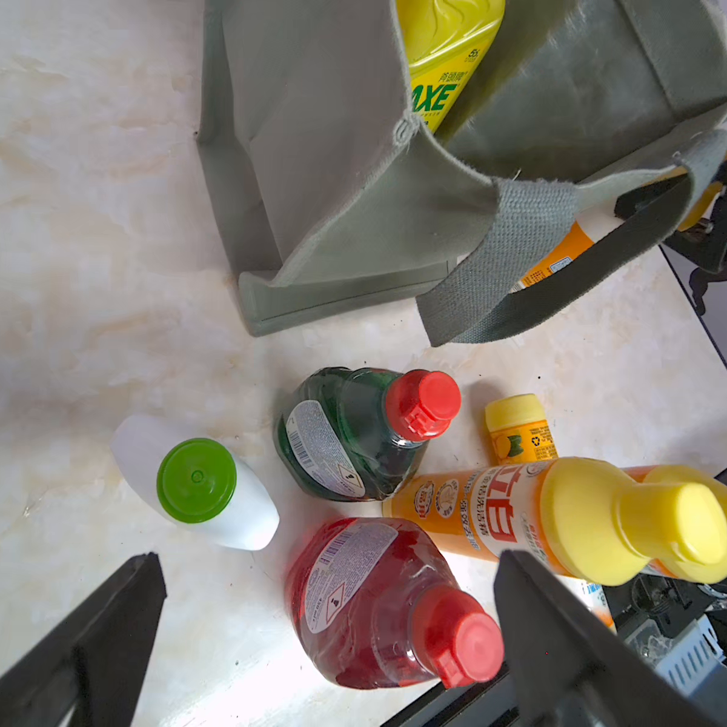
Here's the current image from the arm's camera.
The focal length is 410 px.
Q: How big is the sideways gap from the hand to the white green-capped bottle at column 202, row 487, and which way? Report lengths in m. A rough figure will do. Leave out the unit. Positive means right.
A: -0.04
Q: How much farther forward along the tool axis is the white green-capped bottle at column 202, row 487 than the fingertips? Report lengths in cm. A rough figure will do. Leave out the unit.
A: 4
